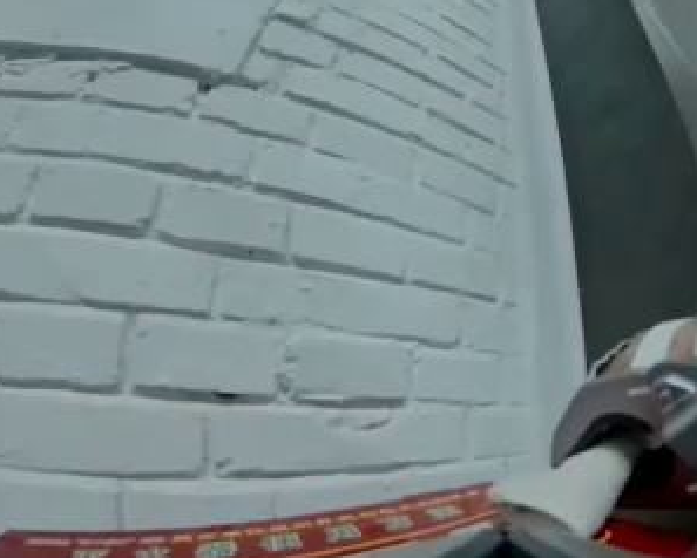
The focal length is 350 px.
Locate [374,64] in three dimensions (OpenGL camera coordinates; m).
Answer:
(0.018, 0.290, -0.474)

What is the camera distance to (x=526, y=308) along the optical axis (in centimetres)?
42.1

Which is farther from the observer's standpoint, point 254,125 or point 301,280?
point 254,125

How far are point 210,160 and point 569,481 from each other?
15.61 inches

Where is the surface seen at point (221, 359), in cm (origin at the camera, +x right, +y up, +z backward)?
(-10.7, -6.3, -30.5)

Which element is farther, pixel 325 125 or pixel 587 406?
pixel 325 125

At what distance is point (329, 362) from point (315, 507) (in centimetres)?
13.0

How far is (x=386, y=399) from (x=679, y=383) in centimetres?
26.4

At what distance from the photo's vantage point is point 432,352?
0.361 m

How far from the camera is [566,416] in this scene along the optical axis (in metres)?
0.172

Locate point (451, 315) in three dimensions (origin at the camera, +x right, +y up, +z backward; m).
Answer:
(0.112, -0.039, -0.384)

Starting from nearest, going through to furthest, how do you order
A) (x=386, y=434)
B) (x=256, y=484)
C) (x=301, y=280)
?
1. (x=256, y=484)
2. (x=386, y=434)
3. (x=301, y=280)

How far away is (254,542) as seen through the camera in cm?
17.6

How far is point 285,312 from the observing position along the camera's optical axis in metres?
0.334

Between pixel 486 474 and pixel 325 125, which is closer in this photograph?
pixel 486 474

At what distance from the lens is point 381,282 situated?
372 millimetres

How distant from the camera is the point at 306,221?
371mm

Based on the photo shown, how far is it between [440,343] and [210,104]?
0.347m

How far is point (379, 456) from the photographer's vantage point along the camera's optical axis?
30.9 cm

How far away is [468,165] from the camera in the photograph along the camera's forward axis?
1.543 ft

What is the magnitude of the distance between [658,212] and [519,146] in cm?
25.7

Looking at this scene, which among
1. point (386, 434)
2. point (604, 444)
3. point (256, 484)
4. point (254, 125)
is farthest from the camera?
point (254, 125)

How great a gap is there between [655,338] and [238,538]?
0.271 meters
